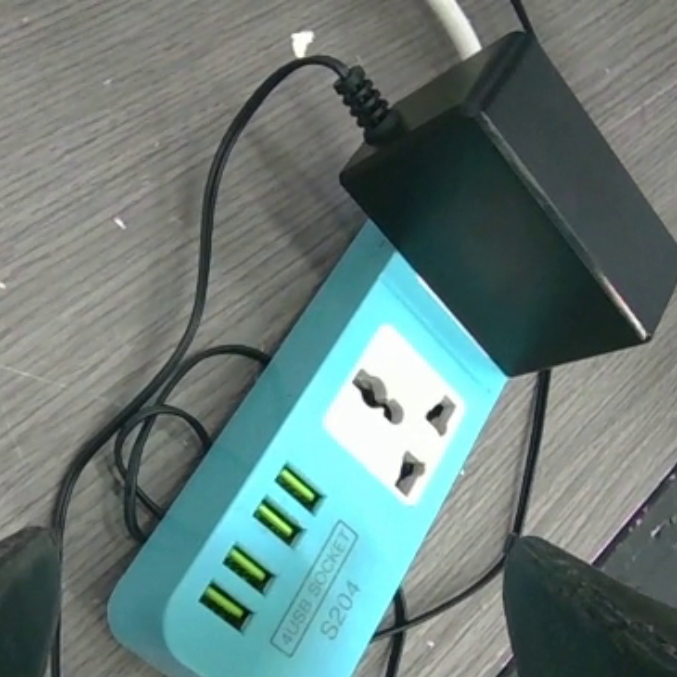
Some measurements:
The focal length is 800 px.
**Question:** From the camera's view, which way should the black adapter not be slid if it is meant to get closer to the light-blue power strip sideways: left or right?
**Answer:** right

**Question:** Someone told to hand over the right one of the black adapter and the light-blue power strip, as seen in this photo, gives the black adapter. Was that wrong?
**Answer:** no

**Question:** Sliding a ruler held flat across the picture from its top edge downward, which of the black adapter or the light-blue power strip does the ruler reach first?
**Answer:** the black adapter

